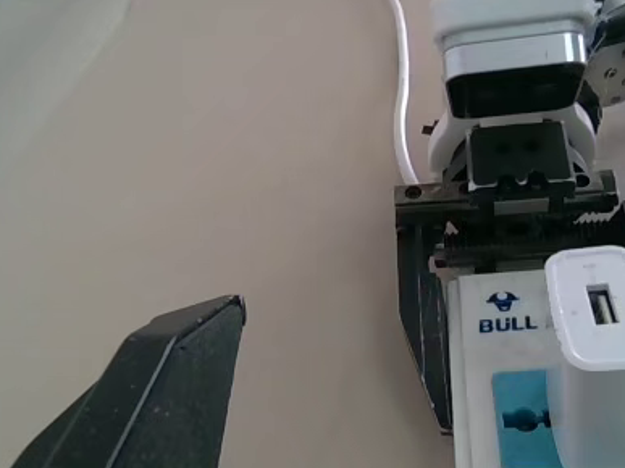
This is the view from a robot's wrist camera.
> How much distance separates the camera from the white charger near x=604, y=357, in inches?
~5.4 inches
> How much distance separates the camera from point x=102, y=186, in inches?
~15.6 inches
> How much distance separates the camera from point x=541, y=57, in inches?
~7.3 inches
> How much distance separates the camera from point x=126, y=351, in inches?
~3.1 inches
